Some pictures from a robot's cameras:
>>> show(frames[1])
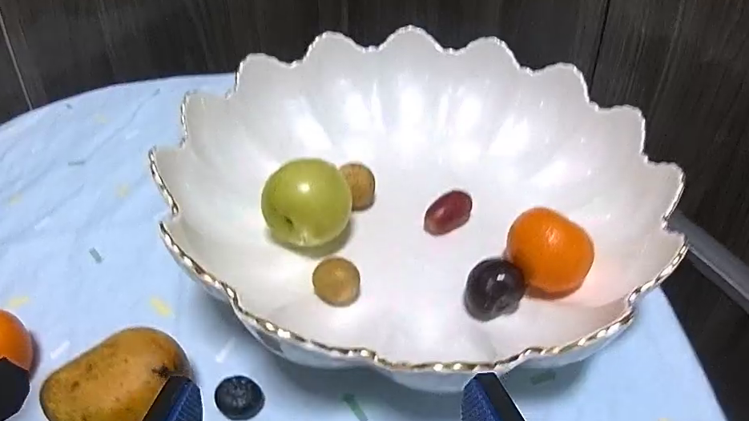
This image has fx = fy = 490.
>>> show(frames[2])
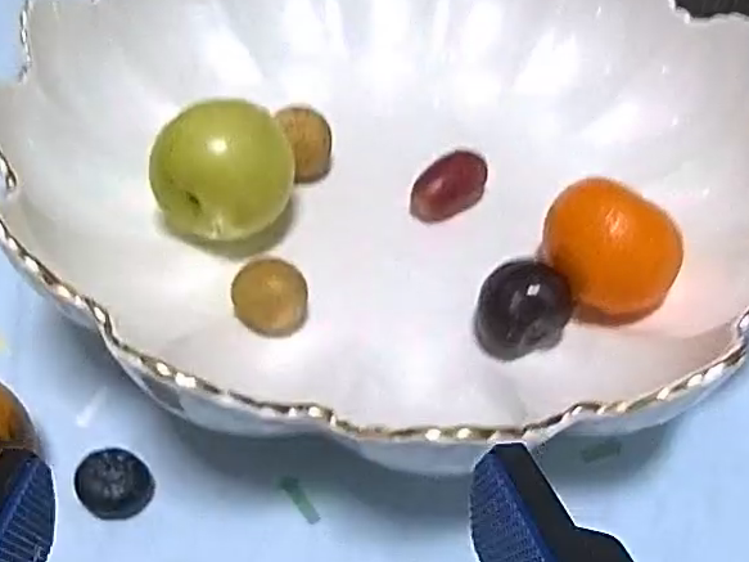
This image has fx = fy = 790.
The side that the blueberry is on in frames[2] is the left.
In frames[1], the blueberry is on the left.
